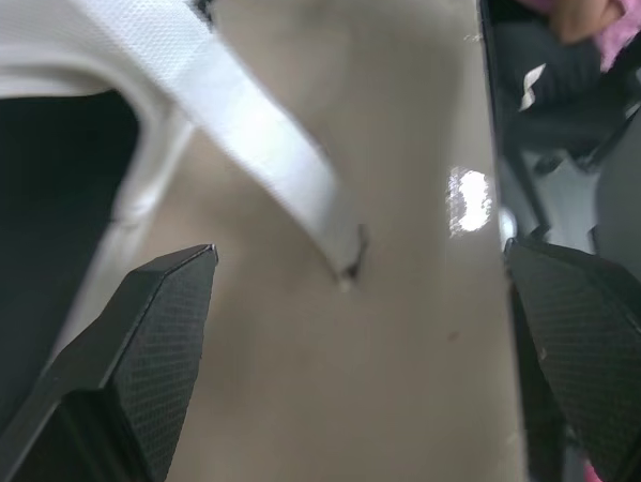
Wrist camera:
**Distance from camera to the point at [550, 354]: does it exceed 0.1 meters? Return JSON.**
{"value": false}

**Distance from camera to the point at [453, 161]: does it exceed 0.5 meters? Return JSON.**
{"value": false}

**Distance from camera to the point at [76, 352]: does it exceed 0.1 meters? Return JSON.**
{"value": false}

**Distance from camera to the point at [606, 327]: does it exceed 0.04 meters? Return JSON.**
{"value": true}

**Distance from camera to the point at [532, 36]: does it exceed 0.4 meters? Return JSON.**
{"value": true}

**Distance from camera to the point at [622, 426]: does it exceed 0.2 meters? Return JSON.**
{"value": false}

